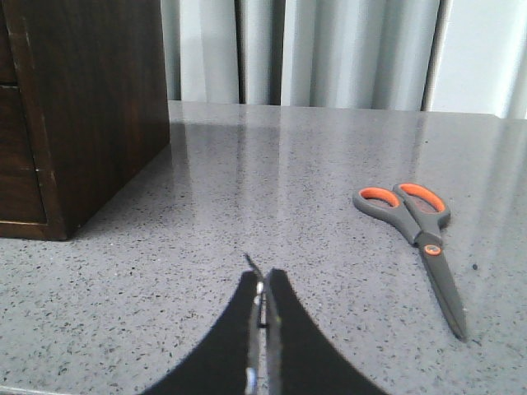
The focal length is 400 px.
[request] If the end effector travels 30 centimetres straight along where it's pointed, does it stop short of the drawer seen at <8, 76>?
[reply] no
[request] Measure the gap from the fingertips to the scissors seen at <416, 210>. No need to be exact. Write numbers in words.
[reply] twenty-six centimetres
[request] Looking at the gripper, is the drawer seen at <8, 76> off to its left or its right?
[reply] left
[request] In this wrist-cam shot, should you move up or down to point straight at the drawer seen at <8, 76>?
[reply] up
